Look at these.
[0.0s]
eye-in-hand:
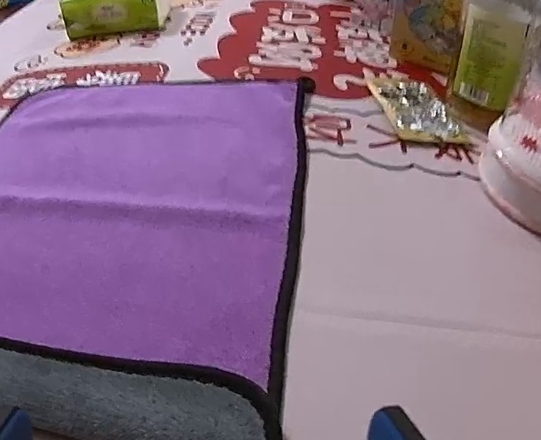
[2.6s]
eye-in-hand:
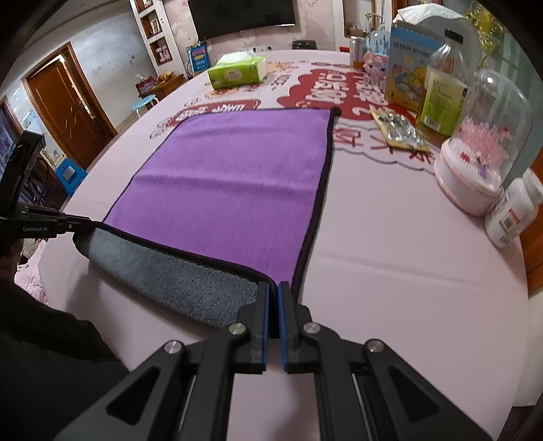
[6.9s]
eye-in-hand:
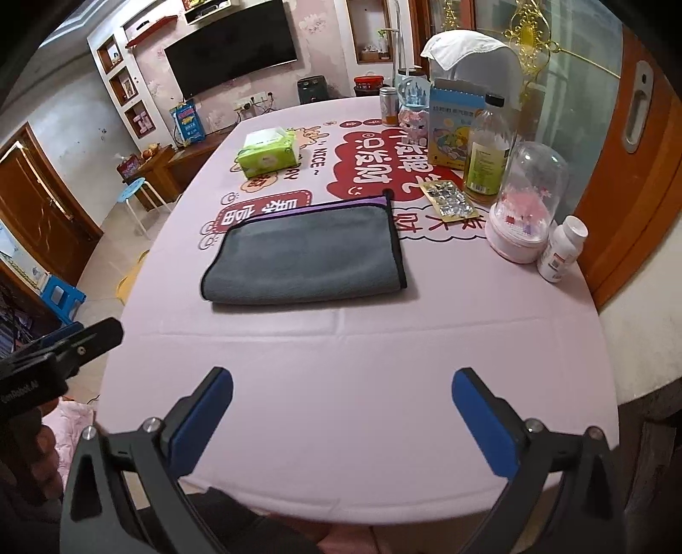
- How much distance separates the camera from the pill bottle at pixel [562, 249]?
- 10.1 inches
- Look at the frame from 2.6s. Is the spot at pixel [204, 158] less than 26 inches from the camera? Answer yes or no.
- yes
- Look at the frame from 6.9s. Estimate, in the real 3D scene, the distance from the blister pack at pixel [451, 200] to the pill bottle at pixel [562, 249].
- 8.5 inches
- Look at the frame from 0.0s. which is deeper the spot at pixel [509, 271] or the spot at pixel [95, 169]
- the spot at pixel [95, 169]
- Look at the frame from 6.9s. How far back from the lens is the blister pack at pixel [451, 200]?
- 16.2 inches
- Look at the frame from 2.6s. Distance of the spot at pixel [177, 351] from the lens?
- 2.3 inches
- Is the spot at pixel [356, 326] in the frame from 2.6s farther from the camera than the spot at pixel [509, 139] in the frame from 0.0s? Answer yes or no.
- no
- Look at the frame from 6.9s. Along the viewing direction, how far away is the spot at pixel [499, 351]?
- 10.9 inches
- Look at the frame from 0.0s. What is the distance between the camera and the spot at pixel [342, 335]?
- 9.4 inches
